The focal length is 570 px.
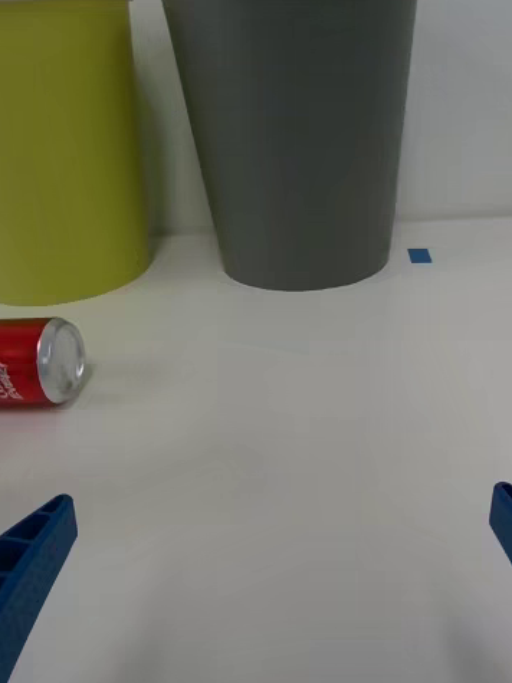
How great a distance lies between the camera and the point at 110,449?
31.6 cm

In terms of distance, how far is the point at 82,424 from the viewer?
1.112ft

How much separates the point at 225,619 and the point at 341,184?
1.056ft

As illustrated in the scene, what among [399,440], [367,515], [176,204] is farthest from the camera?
[176,204]

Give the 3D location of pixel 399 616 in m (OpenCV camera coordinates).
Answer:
(0.054, 0.104, 0.210)

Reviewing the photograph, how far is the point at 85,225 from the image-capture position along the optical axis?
1.557ft

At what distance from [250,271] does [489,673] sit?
0.354 meters

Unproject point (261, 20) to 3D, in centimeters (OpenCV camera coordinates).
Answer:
(0.3, -20.9, 36.5)

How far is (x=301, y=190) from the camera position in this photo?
429mm

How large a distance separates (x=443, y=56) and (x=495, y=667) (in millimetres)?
516

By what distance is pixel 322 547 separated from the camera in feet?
0.795

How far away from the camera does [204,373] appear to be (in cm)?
37.7

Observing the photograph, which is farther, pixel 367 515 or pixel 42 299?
pixel 42 299

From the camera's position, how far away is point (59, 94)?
0.417 metres

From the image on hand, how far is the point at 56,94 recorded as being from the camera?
415 millimetres

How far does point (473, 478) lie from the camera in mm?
268

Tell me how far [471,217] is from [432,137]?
0.329ft

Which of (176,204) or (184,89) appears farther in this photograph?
(176,204)

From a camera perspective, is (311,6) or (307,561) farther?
(311,6)

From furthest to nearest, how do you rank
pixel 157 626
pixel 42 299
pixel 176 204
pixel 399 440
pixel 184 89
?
pixel 176 204, pixel 42 299, pixel 184 89, pixel 399 440, pixel 157 626

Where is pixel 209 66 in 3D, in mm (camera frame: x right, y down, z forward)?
(-33, -194, 398)

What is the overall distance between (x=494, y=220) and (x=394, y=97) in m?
0.236

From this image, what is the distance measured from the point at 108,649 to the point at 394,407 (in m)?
0.191
